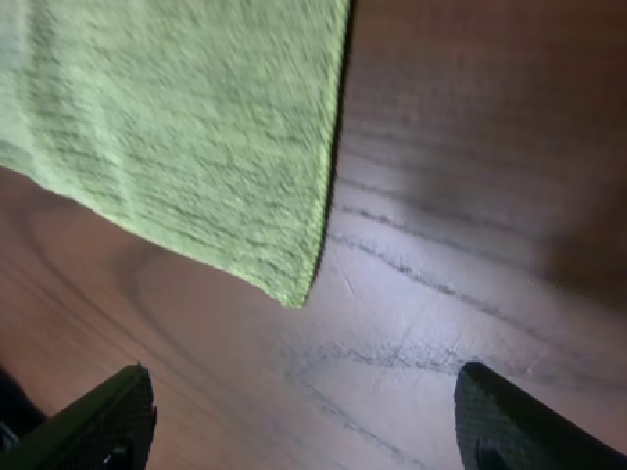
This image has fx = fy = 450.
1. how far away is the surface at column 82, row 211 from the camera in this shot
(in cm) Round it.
21 centimeters
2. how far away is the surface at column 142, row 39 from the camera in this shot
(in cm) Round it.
16 centimeters
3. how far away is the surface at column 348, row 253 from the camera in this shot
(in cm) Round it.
14 centimeters
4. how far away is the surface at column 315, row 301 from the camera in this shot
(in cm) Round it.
15 centimeters
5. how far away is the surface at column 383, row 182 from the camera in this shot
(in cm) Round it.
12 centimeters
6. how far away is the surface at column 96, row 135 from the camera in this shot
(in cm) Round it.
19 centimeters
